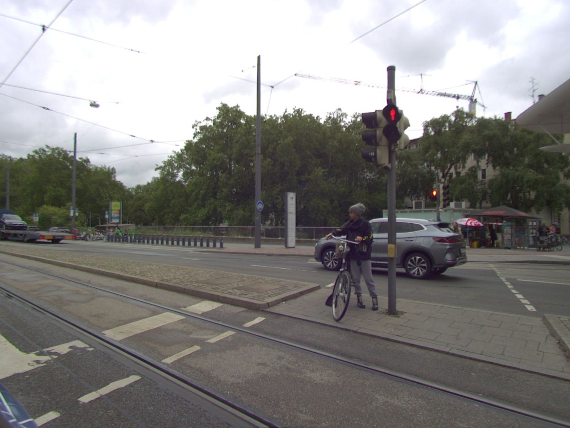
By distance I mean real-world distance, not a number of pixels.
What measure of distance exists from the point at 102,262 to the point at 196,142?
63.6 m

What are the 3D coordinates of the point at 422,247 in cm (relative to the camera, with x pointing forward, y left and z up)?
(968, -371, -88)

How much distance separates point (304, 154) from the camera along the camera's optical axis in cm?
5494

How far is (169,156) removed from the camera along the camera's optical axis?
2917 inches

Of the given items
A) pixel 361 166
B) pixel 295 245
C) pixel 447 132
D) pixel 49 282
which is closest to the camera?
pixel 49 282

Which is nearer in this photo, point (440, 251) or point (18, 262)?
point (440, 251)

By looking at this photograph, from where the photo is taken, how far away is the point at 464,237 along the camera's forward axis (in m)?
9.22

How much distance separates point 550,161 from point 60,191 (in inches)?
3335

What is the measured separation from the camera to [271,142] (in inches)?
2274

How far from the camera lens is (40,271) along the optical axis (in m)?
10.2

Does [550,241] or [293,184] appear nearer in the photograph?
[550,241]

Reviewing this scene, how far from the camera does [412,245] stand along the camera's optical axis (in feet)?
32.3

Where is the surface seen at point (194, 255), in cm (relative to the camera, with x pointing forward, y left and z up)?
(1681, 429, -191)

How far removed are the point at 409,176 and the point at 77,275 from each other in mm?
45964

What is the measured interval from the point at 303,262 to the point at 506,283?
22.3 ft

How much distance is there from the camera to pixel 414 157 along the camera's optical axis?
170 feet

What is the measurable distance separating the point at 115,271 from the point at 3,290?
95.5 inches

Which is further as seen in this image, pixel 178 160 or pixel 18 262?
pixel 178 160

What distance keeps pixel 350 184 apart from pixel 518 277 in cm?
5750

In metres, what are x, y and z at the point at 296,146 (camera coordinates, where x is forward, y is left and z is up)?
(62.60, -2.00, 11.61)

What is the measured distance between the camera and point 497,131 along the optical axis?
42.0 meters

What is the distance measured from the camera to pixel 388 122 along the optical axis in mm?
5511

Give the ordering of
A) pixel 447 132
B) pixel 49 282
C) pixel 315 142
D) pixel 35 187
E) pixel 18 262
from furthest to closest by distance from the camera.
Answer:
pixel 35 187 → pixel 315 142 → pixel 447 132 → pixel 18 262 → pixel 49 282
